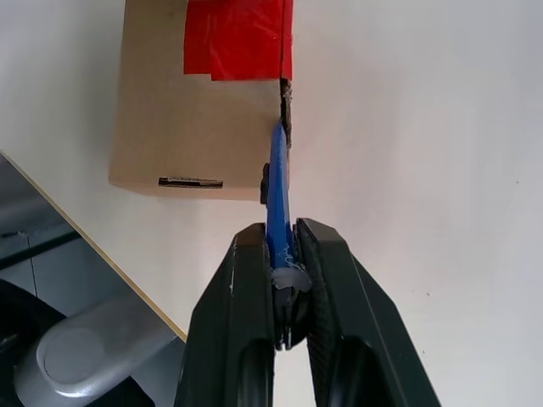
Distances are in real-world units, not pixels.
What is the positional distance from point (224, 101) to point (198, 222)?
0.334 ft

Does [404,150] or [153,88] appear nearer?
[153,88]

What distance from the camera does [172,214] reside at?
239 mm

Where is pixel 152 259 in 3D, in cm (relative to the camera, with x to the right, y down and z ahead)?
(-8.3, 4.1, 24.0)

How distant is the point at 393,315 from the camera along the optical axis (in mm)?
63

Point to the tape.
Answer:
(242, 38)

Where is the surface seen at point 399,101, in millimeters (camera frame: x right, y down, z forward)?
(91, -71, 228)

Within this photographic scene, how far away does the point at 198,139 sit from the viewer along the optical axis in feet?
0.532

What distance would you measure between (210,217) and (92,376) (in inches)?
9.07

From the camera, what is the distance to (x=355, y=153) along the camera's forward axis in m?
0.227

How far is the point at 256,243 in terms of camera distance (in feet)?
0.251

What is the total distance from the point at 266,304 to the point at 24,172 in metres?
0.272

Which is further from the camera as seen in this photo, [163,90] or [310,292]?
[163,90]

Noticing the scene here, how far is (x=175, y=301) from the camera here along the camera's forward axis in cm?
23.5

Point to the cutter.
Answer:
(279, 174)

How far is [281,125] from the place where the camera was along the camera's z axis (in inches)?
5.53

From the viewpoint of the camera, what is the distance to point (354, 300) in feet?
0.204

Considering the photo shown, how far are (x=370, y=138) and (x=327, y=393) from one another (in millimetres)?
193
